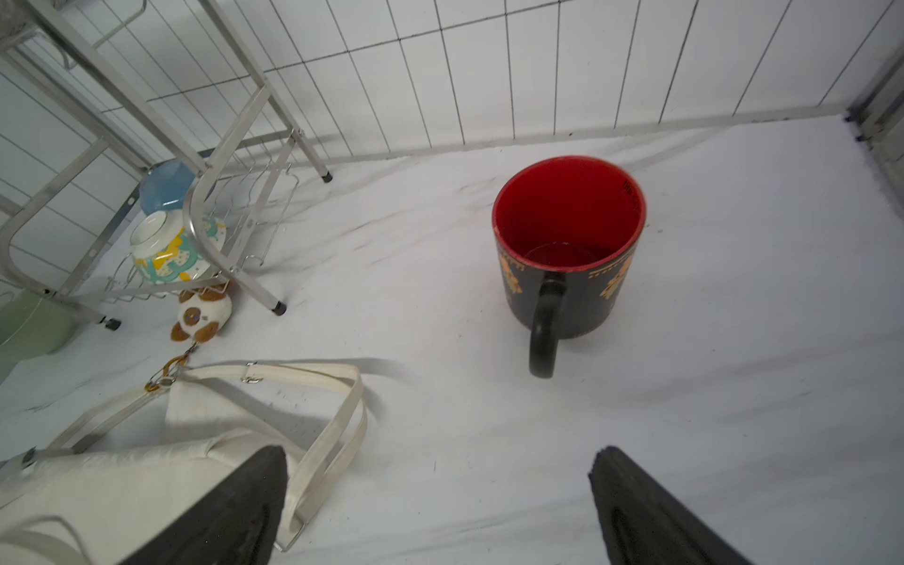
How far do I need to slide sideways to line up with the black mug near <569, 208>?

11.1 cm to the right

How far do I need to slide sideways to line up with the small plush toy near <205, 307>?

29.9 cm to the left

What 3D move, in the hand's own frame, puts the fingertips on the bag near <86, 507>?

31.1 cm to the left / 20.0 cm down / 10.0 cm forward

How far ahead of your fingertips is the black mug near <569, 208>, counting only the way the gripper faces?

21.0 cm

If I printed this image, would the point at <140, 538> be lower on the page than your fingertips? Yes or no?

yes

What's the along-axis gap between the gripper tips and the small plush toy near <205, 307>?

28.0 cm

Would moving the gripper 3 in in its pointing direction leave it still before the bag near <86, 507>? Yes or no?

yes

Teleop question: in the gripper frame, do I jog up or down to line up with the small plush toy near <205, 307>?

down

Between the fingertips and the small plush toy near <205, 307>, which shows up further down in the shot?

the fingertips

